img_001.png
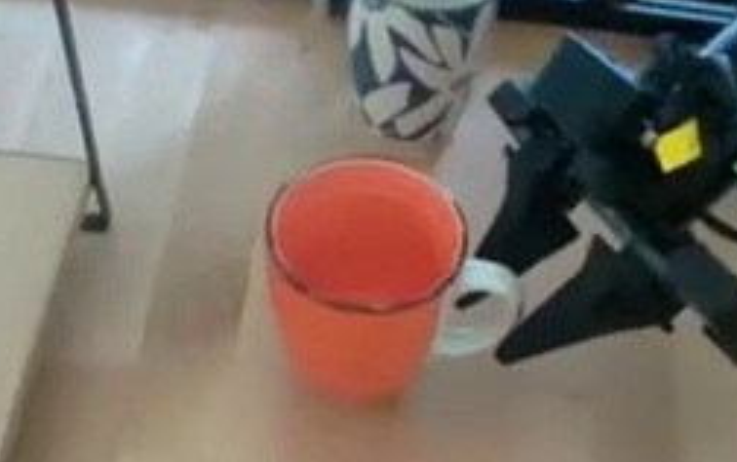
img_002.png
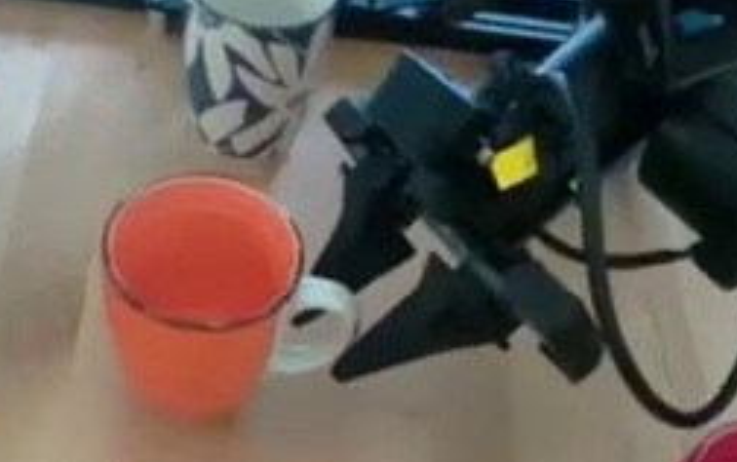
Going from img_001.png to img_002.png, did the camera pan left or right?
right

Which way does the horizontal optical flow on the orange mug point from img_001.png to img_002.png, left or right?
left

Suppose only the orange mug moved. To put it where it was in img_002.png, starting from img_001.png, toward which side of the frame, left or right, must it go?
left

